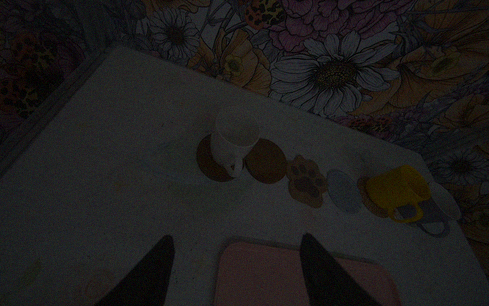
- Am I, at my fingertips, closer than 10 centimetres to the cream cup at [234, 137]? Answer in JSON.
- {"answer": false}
